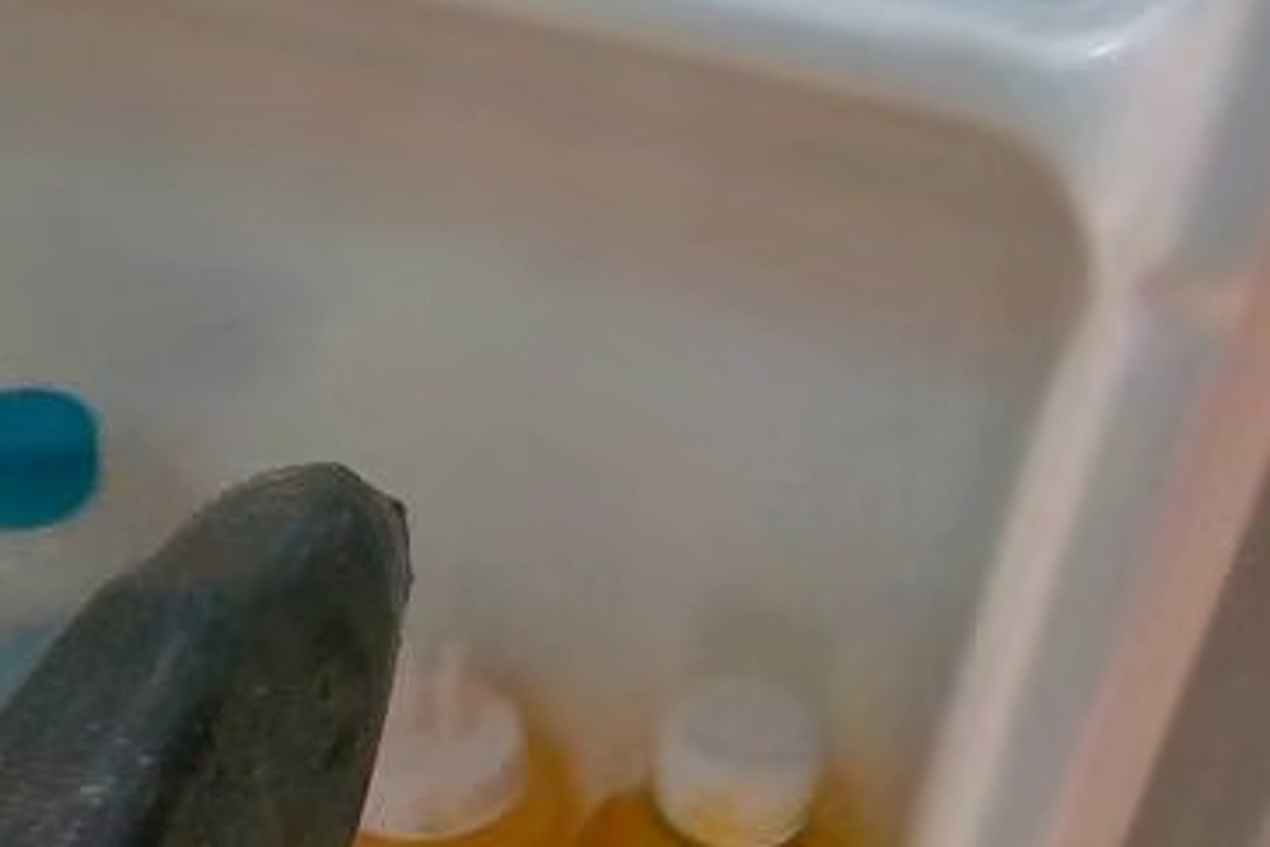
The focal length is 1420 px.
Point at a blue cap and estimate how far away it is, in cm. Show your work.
Pixel: (8, 453)
Opposite edges: (10, 390), (10, 526)
Size in the image = 526 − 390 = 136 px
Physical size ≈ 2.6 cm
Distance = focal length × physical size ÷ size in the image = 1420 × 2.6 ÷ 136 = 27.1 cm
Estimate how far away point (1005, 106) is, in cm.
15.5
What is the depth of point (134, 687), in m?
0.066
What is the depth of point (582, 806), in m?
0.287
